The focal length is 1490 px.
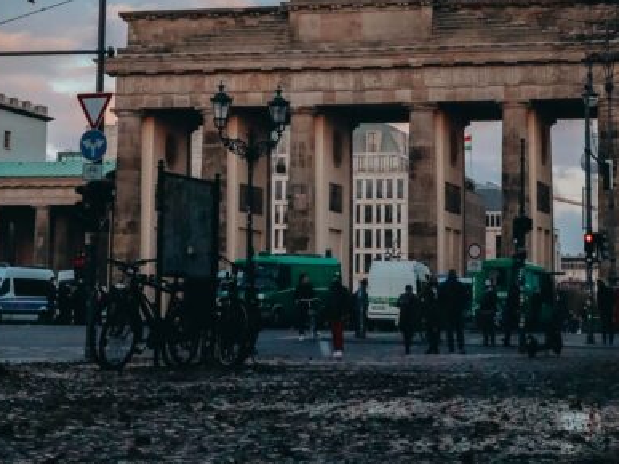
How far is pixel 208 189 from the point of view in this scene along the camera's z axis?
21.0m

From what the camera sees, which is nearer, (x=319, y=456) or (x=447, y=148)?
(x=319, y=456)

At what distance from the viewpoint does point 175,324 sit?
19.7m

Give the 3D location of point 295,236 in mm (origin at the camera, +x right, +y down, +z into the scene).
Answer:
(-742, 205, 76830)

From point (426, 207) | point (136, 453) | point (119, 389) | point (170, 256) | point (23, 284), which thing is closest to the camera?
point (136, 453)

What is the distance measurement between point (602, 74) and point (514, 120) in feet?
19.7

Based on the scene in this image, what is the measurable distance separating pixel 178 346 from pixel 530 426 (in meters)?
10.3

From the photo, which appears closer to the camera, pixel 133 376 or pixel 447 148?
pixel 133 376

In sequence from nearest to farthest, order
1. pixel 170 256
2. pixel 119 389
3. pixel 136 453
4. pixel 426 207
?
pixel 136 453
pixel 119 389
pixel 170 256
pixel 426 207

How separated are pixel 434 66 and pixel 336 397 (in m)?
63.2

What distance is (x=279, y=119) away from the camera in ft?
112

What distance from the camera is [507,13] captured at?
7583 cm

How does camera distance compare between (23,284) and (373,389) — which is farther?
(23,284)

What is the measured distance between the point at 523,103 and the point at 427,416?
2546 inches

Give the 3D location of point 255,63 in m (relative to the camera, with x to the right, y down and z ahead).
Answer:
(-2.89, -8.96, 79.05)

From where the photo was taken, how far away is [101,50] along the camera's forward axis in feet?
93.9

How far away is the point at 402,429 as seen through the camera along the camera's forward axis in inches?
431

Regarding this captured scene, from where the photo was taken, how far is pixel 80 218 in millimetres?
21904

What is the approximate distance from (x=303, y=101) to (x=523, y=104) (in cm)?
1157

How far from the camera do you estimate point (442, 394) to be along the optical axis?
1539 centimetres

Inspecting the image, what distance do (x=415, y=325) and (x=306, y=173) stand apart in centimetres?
4397

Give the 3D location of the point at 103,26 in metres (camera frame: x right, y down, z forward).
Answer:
(-4.05, -4.04, 29.18)

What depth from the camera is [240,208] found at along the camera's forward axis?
79694 millimetres
